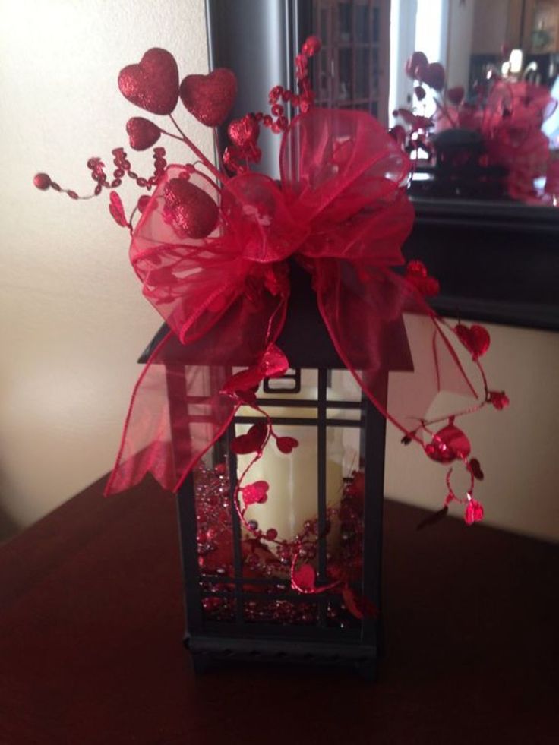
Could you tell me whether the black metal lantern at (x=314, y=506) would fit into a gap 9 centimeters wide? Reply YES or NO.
NO
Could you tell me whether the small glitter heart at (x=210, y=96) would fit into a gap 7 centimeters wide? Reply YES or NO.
YES
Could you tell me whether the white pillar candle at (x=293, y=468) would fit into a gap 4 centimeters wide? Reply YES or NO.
NO
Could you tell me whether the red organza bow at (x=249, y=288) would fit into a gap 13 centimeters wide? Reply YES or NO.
NO
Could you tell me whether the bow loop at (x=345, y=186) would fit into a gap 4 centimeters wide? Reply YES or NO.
NO
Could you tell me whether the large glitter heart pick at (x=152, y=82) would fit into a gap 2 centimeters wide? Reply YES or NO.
NO
